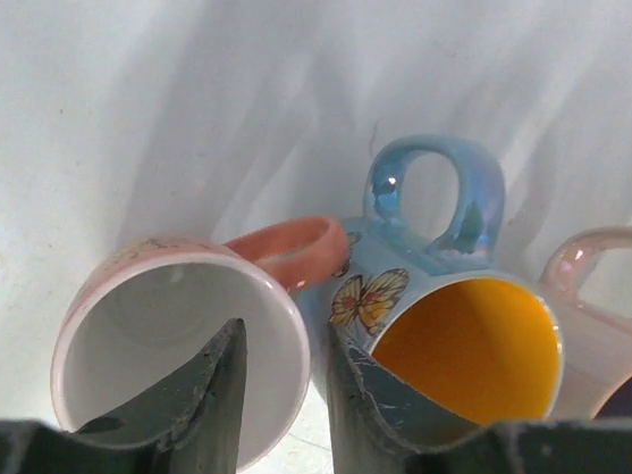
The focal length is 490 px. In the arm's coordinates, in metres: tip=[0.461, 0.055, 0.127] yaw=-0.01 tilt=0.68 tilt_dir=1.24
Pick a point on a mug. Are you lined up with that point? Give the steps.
Mug: pixel (180, 283)
Going straight down, the gripper lands at: (279, 327)
Error right in the image ~ -0.027 m
Error up in the image ~ -0.007 m (as if seen from straight overhead; perspective puts the point's pixel above the landing spot)
Image right, in the arm's axes = (cos(yaw), sin(yaw)) = (cos(-0.01), sin(-0.01)) = (1.000, -0.010)
Image up, in the arm's axes = (-sin(yaw), cos(yaw)) = (0.010, 1.000)
Move = error right * image right + error up * image up = -0.027 * (1.000, -0.010) + (-0.007) * (0.010, 1.000) = (-0.027, -0.007) m
New position = tip + move = (0.461, 0.055) + (-0.027, -0.007) = (0.434, 0.048) m
Length of the move = sqrt((-0.027)**2 + (-0.007)**2) = 0.028 m
Lined up (within 0.02 m)? 0.028 >= 0.02, so no
